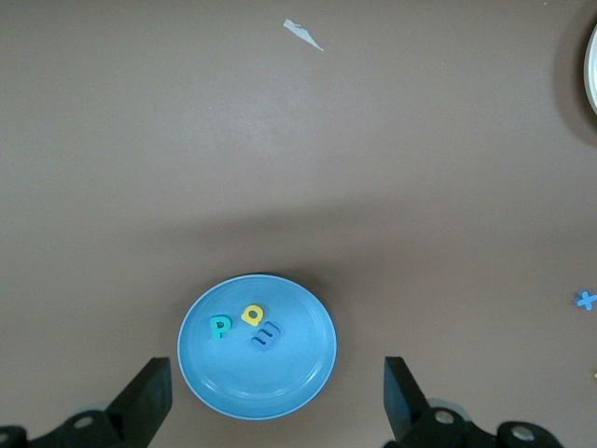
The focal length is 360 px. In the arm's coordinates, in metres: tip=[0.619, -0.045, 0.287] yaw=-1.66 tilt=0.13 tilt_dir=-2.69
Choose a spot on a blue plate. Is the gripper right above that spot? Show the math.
Blue plate: at (299, 321)
Where the gripper would land: (276, 231)
Gap right in the picture ≈ 0.026 m
Gap up in the picture ≈ -0.119 m
Picture right, in the arm's axes = (cos(yaw), sin(yaw)) = (cos(-1.66), sin(-1.66)) = (-0.089, -0.996)
Picture up, in the arm's axes = (-sin(yaw), cos(yaw)) = (0.996, -0.089)
Move = gap right × picture right + gap up × picture up = 0.026 × (-0.089, -0.996) + (-0.119) × (0.996, -0.089) = (-0.121, -0.015) m
New position = tip + move = (0.619, -0.045) + (-0.121, -0.015) = (0.498, -0.060) m
Distance to move = √((-0.121)² + (-0.015)²) = 0.122 m
Lined up (within 0.02 m)? 0.122 ≥ 0.02, so no
